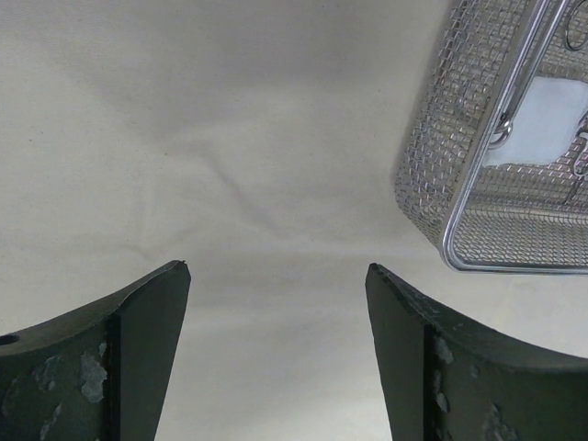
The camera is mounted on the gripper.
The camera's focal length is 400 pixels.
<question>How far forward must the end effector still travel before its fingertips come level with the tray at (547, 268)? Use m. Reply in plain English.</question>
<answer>Along where the gripper points, the separation between its tips and the tray at (547, 268) is 0.046 m.</answer>
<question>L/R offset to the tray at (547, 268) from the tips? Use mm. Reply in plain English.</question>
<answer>In the left-right direction, the tray at (547, 268) is displaced from the claw by 156 mm right.</answer>
